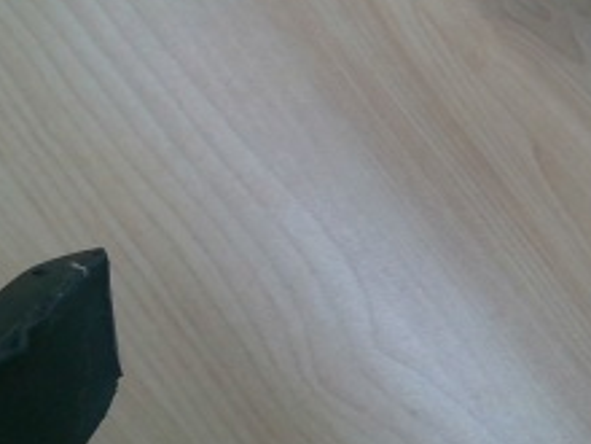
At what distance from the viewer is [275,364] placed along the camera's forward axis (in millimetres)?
212

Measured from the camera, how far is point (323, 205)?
23.1 cm

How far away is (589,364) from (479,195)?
0.265 feet

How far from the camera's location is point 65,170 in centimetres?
22.3

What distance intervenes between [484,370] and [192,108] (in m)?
0.153

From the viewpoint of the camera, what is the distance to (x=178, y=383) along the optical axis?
207 mm

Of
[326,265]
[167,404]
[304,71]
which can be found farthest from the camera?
[304,71]

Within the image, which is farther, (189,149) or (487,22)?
(487,22)

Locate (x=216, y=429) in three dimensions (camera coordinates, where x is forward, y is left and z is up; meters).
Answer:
(0.204, 0.028, -0.073)

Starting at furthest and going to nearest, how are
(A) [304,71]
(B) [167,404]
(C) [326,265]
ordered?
1. (A) [304,71]
2. (C) [326,265]
3. (B) [167,404]

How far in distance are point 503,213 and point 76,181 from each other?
16.9cm

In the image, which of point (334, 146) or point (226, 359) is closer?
point (226, 359)

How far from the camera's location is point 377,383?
0.704ft

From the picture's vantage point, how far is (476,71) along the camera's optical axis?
25.6 cm

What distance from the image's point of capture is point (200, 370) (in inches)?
8.22

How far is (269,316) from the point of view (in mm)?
217

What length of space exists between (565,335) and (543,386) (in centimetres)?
2.3

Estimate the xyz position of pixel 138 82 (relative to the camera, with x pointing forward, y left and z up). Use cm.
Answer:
(23.6, 6.2, 5.5)

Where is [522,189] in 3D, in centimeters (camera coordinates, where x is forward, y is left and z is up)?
(24.3, -9.6, 1.4)

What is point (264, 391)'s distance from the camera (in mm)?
209

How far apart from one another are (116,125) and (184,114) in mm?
26

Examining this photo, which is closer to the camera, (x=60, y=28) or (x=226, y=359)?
(x=226, y=359)

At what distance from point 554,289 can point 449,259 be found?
4.6cm
